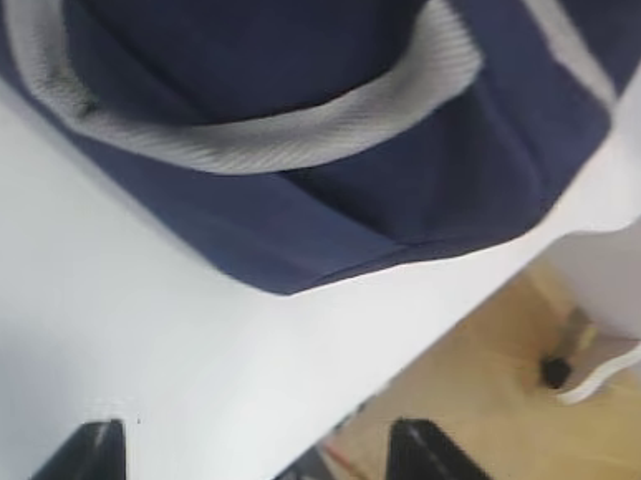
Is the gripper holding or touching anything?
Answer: No, the gripper doesn't appear to be holding or touching anything.
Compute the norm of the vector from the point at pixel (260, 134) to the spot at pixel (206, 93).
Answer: Approximately 2.0 cm
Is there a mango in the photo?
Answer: No, there isn't.
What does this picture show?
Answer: A navy blue fabric item with a light grey strap lies on a white surface, with a light brown floor visible beyond the edge.
